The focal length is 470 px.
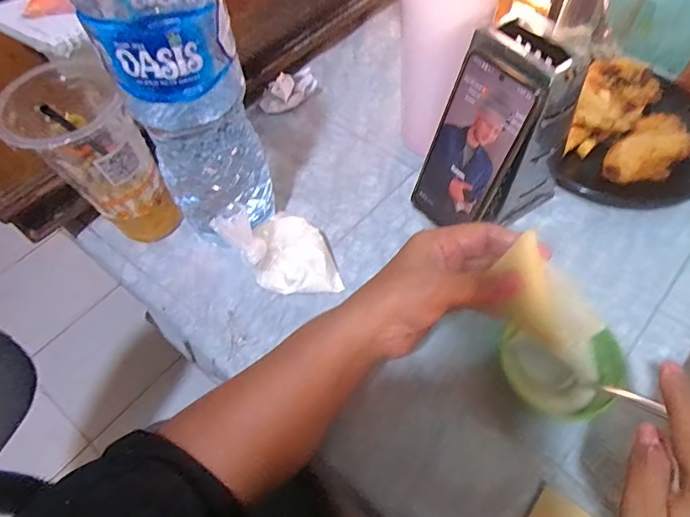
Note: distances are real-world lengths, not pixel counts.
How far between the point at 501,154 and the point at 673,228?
0.215 meters

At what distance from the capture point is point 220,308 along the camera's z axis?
1.450ft

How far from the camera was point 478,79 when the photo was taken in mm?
378

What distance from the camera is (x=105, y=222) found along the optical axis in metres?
0.506

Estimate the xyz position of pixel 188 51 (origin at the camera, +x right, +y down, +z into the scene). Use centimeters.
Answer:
(-9.6, -12.7, 30.0)

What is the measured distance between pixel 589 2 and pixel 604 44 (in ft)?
0.235

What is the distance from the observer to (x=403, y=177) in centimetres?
51.0

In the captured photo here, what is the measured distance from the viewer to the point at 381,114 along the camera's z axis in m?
0.569

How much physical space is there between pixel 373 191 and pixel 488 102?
16.3 centimetres

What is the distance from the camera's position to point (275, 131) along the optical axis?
1.841ft

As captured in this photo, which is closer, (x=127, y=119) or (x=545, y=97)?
(x=545, y=97)

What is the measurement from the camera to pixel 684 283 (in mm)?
412

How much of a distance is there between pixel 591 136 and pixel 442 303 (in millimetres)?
329

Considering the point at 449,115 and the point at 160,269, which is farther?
the point at 160,269

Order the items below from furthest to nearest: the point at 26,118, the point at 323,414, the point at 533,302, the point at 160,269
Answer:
the point at 160,269
the point at 26,118
the point at 323,414
the point at 533,302

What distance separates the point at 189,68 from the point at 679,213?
470 millimetres

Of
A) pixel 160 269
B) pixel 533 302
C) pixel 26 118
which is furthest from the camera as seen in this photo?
pixel 160 269

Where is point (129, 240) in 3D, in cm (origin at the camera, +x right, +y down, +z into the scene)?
(-21.3, -1.7, 48.5)

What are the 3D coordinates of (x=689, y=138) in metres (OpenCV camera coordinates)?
(0.358, -0.125, 0.463)

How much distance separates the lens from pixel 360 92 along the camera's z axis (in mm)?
589

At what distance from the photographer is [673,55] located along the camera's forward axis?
581 mm

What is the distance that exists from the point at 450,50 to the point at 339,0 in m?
0.245
